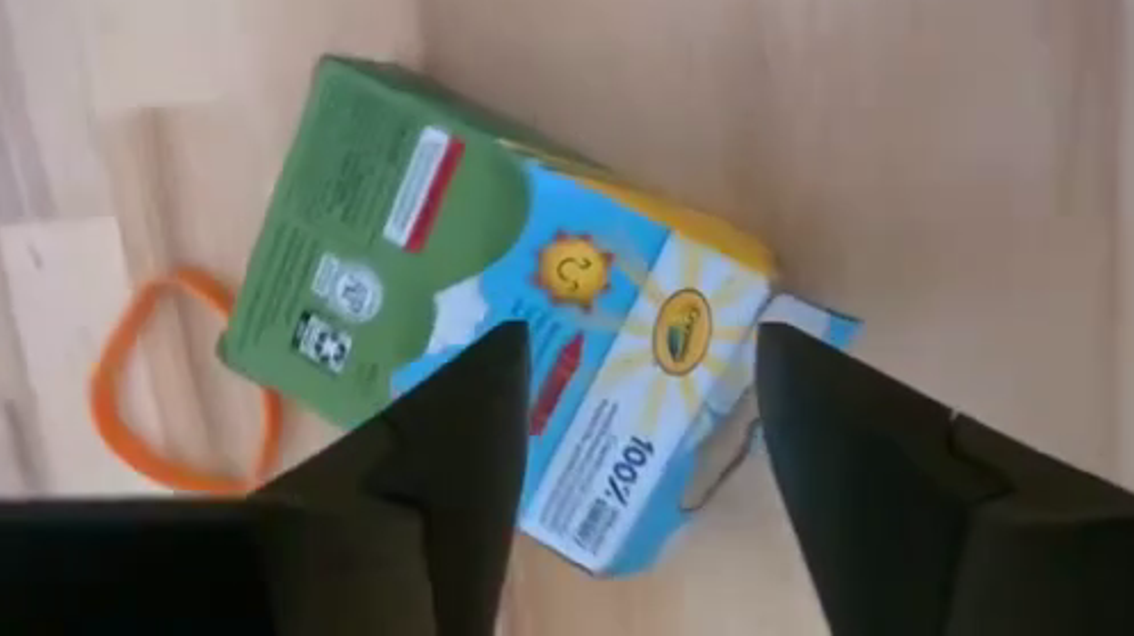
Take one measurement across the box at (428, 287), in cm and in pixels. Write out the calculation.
True size ≈ 9.7 cm
Edge pixels: (267, 210), (716, 424)
Apparent size = √((716 − 267)² + (424 − 210)²) = 497 px
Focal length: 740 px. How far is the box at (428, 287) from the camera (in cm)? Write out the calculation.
Distance from the camera = focal length × true size / apparent size = 740 × 9.7 / 497 = 14.4 cm
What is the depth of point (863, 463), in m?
0.074
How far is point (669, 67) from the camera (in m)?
0.151
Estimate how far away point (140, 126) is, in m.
0.183
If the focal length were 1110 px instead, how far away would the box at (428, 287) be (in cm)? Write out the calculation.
Distance from the camera = focal length × true size / apparent size = 1110 × 9.7 / 497 = 21.7 cm
